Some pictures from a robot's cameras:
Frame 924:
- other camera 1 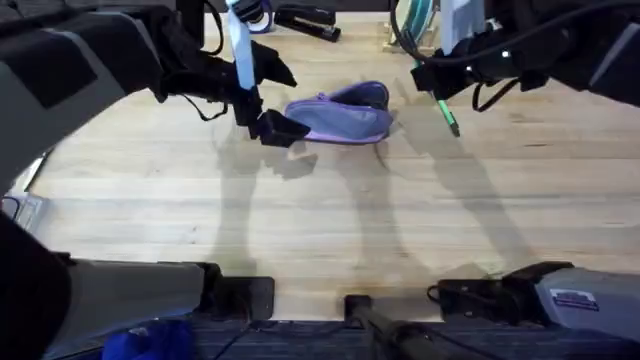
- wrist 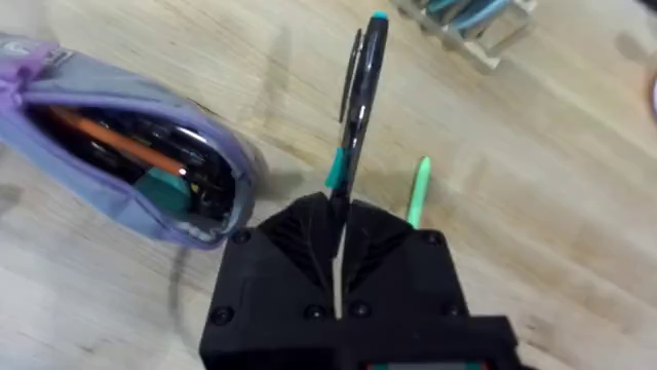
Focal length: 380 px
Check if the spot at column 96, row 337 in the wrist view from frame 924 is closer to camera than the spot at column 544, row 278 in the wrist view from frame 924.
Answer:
Yes
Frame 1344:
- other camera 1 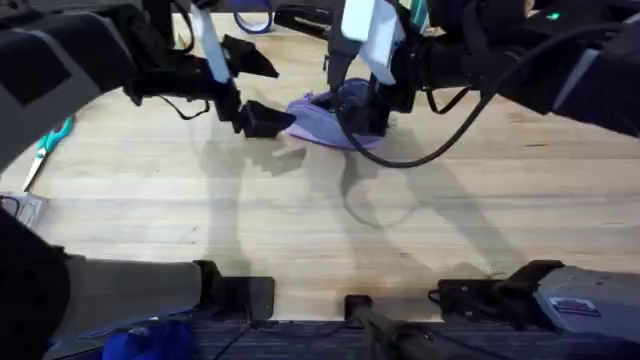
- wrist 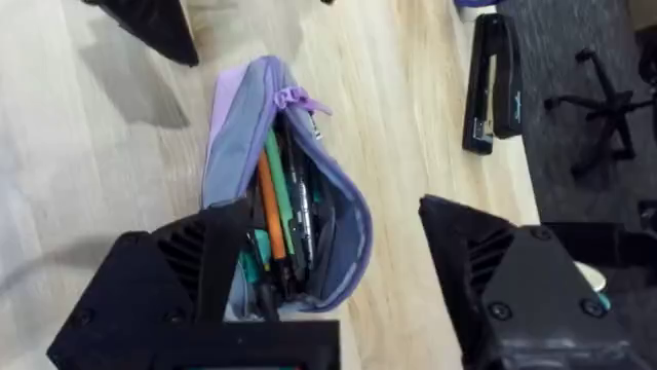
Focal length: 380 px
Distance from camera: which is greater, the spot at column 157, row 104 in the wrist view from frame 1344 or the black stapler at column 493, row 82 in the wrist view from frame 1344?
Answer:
The black stapler at column 493, row 82 in the wrist view from frame 1344
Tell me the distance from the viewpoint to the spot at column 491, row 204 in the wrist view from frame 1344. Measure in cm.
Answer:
48.0 centimetres
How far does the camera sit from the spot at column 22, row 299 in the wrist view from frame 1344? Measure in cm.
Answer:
26.5 centimetres
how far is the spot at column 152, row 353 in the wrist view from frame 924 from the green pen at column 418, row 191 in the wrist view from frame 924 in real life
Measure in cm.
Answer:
25.9 centimetres
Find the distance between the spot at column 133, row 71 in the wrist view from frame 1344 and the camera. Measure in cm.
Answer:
30.7 centimetres
